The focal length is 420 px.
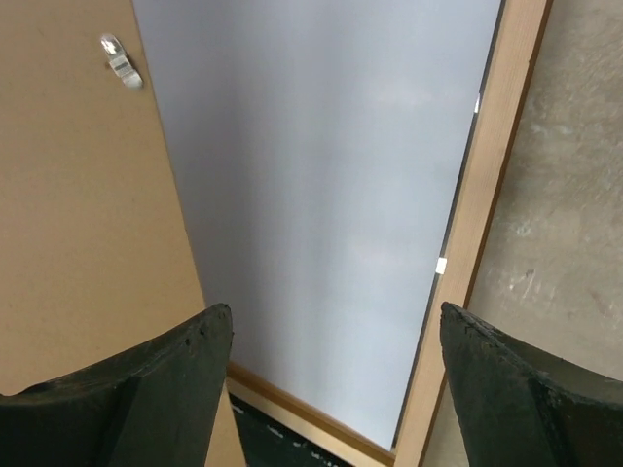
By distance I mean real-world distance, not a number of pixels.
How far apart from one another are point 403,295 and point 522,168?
104 mm

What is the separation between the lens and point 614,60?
0.587ft

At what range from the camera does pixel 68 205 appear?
0.18 metres

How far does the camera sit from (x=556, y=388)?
0.07m

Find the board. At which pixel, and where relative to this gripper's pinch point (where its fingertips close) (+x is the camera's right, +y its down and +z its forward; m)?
[37,195], offset (-0.116, -0.043, 0.026)

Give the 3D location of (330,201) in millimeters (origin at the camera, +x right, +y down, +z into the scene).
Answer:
(13, -21, 279)

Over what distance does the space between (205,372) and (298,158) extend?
0.619ft

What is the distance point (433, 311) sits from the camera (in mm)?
249

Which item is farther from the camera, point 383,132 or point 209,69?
point 209,69

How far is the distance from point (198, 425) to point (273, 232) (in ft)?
0.68

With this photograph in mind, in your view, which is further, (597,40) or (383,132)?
(383,132)

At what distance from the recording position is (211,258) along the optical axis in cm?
35.5

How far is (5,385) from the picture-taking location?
0.18 meters

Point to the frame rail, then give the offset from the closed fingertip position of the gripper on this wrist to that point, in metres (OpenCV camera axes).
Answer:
(489, 195), offset (0.081, -0.048, 0.059)

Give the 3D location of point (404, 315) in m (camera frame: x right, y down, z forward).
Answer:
(0.060, 0.053, 0.268)

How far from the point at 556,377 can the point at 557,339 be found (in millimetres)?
172

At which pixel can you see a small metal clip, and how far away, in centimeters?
(118, 59), 17.9 centimeters

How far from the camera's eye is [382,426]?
298mm

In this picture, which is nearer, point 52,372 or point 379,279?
point 52,372

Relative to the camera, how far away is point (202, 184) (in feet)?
1.11
